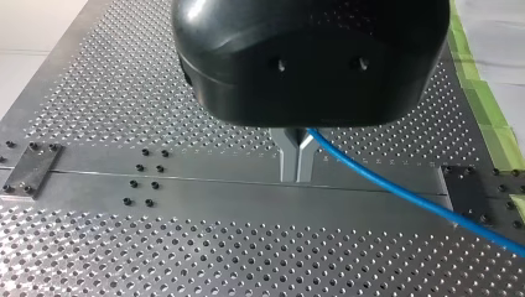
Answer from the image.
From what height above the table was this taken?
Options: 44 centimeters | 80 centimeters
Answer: 44 centimeters
